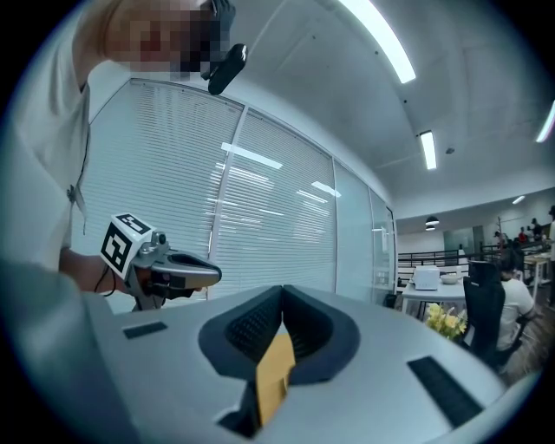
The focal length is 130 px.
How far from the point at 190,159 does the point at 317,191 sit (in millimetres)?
1056

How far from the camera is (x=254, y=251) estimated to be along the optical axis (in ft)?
2.596

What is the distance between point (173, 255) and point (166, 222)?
0.559 metres

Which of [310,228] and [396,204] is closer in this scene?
[310,228]

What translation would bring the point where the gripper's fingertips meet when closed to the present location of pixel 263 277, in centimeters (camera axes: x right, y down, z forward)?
(-9.8, 31.2, 69.0)

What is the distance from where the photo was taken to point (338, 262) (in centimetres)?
125.0

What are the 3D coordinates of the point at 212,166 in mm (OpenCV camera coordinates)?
(-409, -331, 722)

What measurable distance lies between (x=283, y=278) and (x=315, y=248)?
0.390m

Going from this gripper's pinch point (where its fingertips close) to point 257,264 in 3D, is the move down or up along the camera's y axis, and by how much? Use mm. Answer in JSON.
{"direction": "down", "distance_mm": 223}

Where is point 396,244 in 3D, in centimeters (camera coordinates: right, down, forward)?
(344.7, 73.6, 307.6)

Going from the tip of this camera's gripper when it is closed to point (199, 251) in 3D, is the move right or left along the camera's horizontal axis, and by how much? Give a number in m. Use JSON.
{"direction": "left", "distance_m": 0.423}

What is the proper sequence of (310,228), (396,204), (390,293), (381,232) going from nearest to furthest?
(310,228) < (381,232) < (390,293) < (396,204)

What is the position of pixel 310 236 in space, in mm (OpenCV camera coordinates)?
(262, 137, 1079)

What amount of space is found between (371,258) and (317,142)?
1.875 m

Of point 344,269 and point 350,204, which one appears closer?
point 344,269

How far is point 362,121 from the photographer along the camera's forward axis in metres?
1.916

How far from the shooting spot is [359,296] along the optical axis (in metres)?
1.484

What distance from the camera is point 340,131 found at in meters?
1.804

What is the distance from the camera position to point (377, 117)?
68.15 inches

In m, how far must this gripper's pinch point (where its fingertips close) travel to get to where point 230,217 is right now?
0.696

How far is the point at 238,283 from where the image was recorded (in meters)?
0.708

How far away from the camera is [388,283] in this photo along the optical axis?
96.87 inches

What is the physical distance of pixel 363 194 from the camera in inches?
73.53

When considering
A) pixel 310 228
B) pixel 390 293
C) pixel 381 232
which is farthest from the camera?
pixel 390 293

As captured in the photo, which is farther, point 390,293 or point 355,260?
point 390,293

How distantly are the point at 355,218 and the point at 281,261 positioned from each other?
4.017 ft

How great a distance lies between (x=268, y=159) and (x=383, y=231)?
9.076 ft
